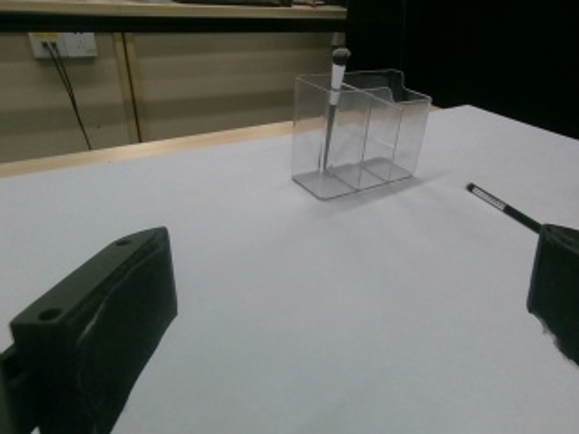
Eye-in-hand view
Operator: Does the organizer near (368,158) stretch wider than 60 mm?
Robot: yep
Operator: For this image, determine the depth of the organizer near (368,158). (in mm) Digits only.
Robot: 368
